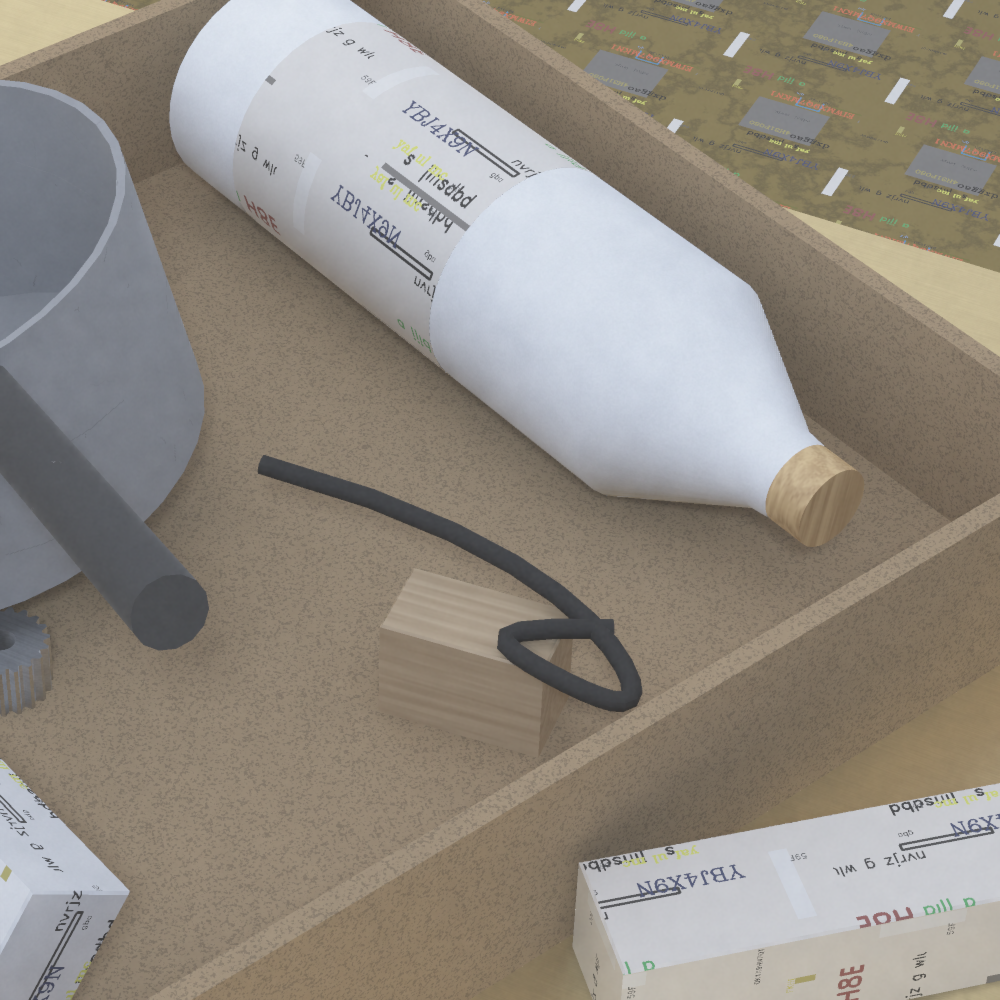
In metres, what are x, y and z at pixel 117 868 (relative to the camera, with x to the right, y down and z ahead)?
(-0.118, 0.113, 0.992)

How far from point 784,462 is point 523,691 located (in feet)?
0.395

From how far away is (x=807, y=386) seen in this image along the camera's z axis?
1157 mm

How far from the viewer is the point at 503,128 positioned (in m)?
1.143

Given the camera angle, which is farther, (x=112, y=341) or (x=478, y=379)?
(x=478, y=379)

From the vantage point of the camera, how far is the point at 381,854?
1000 mm

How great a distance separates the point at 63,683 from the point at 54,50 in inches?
10.61

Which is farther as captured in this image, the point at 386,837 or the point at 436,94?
the point at 436,94

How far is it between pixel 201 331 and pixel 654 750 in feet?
1.026

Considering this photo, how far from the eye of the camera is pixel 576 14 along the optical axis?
3037 millimetres

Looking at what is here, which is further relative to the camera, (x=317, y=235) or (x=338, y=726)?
(x=317, y=235)

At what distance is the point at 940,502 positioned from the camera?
1125mm

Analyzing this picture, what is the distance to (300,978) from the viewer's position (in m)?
0.893

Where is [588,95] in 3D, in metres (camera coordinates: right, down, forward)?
(0.033, -0.149, 1.188)

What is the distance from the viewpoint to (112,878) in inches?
35.49

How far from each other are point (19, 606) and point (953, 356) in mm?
324

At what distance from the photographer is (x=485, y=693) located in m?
1.022
